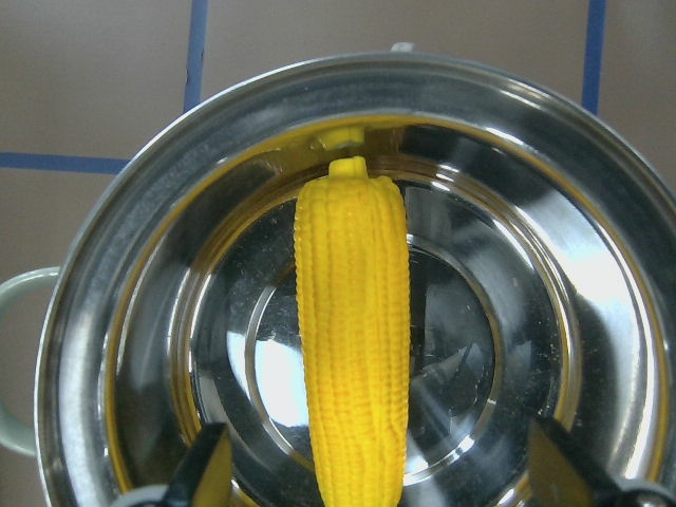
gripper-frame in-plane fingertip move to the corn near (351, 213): Left: 0.8 cm / up: 7.0 cm
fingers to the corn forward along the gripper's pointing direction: 5.0 cm
